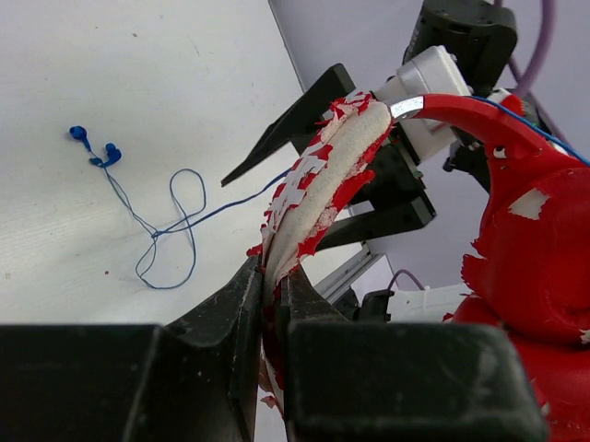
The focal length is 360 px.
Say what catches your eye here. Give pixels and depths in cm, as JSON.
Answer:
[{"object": "peeling padded headband", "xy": [318, 180], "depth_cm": 12.0}, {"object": "blue plug", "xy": [78, 133], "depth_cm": 42.2}]

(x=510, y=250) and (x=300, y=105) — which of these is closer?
(x=510, y=250)

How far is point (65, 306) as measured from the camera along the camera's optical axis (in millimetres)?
382

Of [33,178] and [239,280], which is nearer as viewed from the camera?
[239,280]

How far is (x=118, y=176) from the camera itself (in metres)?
0.459

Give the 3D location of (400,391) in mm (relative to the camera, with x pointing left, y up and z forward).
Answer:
(-10, -14, 30)

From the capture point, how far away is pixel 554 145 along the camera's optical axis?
150 millimetres

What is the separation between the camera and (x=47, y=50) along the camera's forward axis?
1.410ft

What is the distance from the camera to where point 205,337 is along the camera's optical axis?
0.222ft

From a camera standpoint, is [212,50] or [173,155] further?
[212,50]

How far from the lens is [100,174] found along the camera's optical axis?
1.451ft

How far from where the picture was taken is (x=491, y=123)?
0.478 ft

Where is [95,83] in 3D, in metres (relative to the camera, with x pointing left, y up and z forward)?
(0.250, 0.183, 0.465)

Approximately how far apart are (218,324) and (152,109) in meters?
0.512

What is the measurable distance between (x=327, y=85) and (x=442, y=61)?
0.252 feet

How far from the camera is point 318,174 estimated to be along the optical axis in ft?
0.394

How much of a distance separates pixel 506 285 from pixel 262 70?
2.257ft

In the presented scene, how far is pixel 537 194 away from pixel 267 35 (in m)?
0.763
